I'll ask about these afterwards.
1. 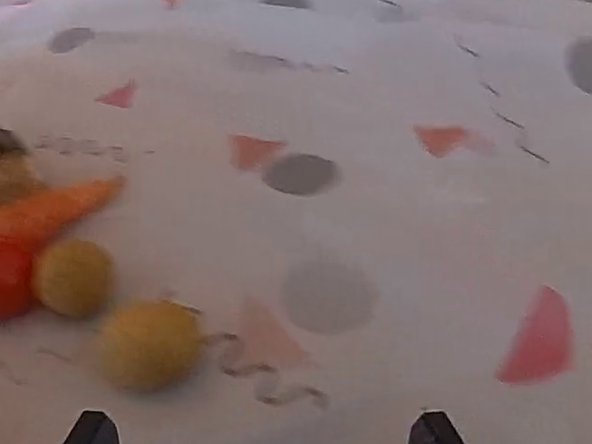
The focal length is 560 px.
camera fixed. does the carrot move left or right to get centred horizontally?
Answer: right
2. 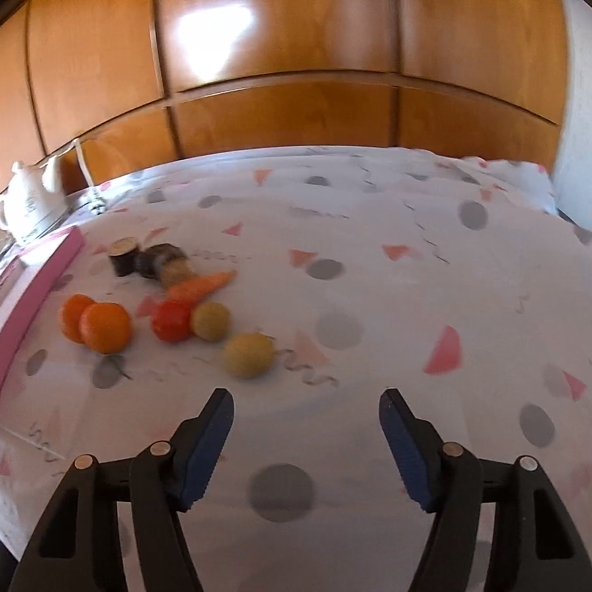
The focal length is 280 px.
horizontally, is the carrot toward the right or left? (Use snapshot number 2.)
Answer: left
